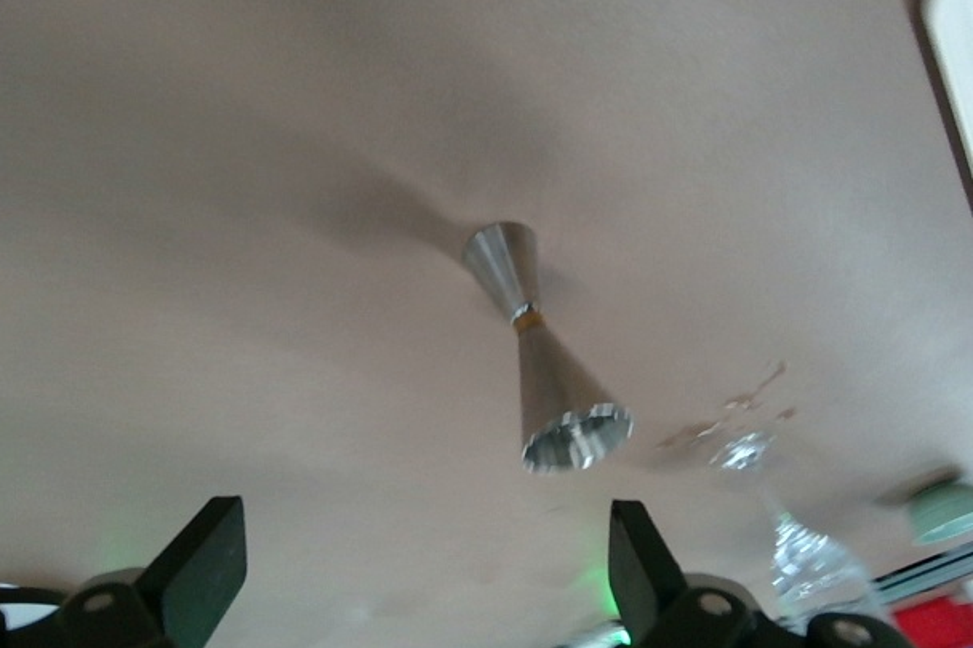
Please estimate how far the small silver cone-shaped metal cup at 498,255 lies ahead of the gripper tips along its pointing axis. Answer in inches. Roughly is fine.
6 inches
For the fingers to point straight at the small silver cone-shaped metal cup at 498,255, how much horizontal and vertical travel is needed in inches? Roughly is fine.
Right: 1 inch and up: 3 inches
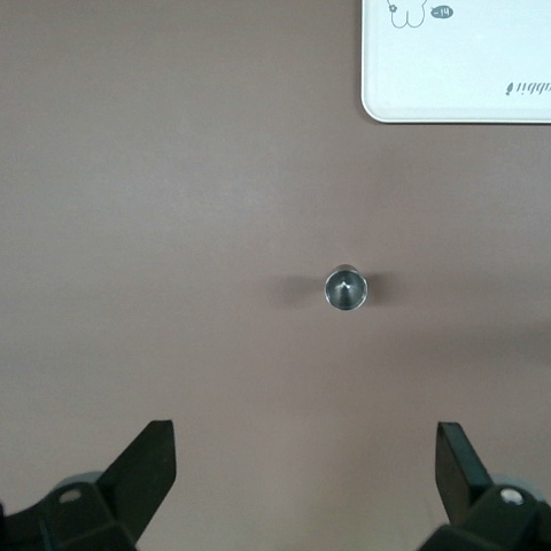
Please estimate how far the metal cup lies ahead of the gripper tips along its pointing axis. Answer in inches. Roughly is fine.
15 inches
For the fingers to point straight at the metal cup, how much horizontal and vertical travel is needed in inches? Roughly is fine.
Right: 1 inch and up: 1 inch
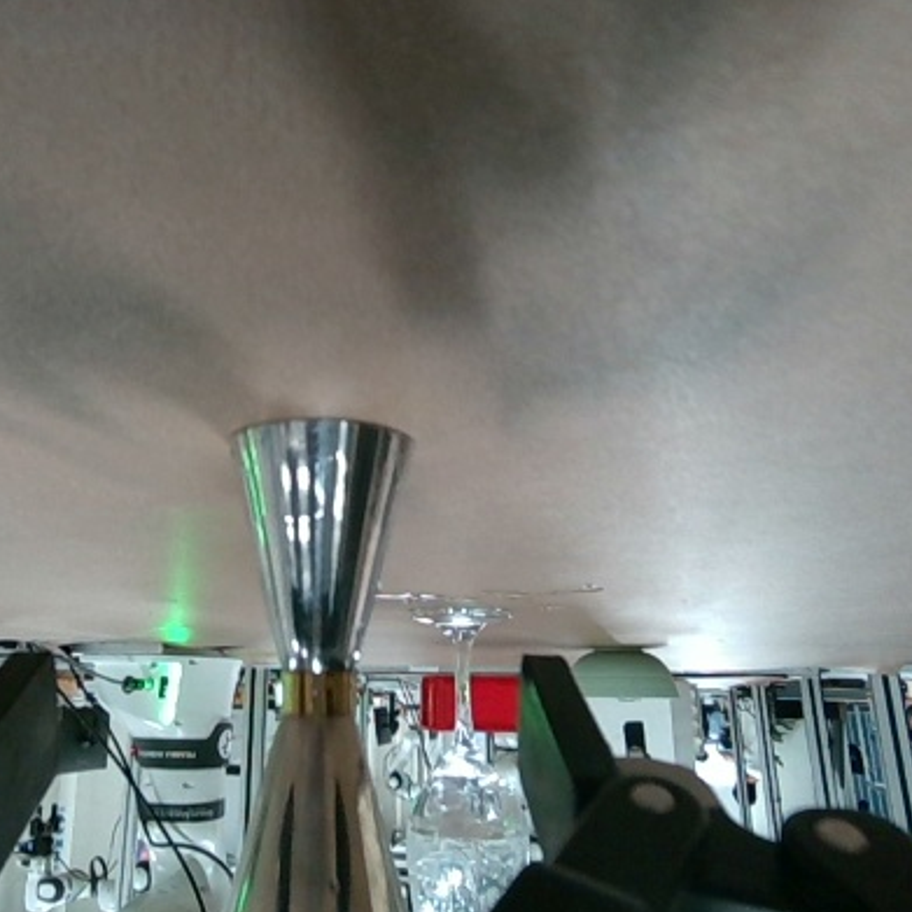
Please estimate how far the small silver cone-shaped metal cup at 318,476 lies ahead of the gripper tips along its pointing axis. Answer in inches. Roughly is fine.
1 inch
